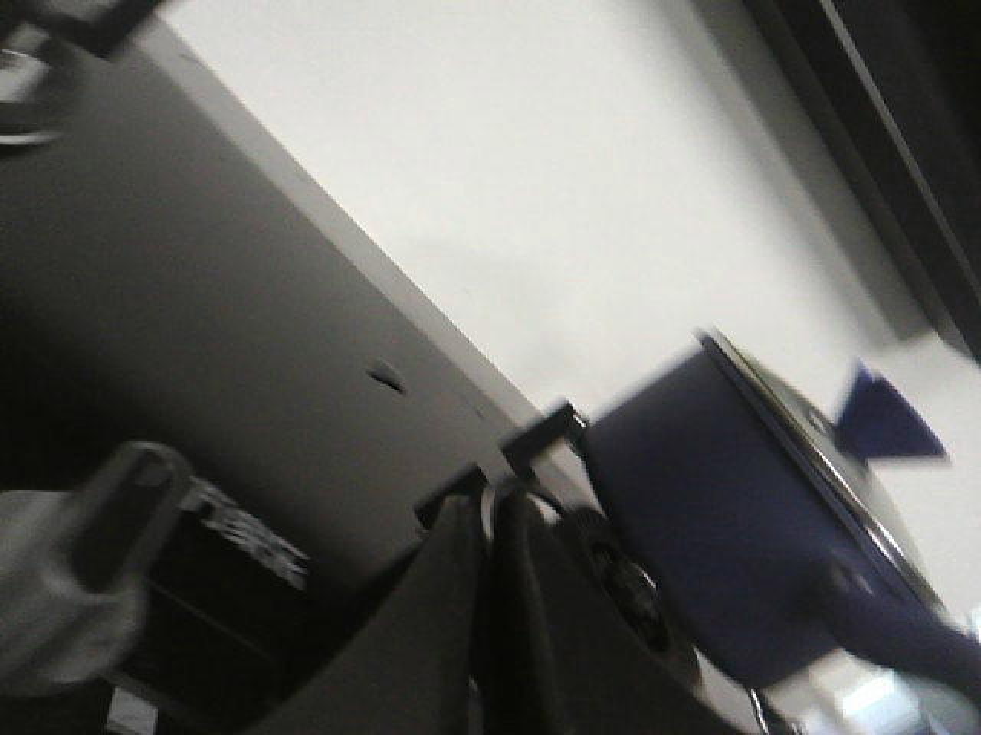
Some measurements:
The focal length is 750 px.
depth of the pot at <713, 536>
In cm, please. Tell me briefly.
About 30.9 cm.
Camera view: the pot at <713, 536> left or right of the gripper? Tell me briefly.
Looks like right.
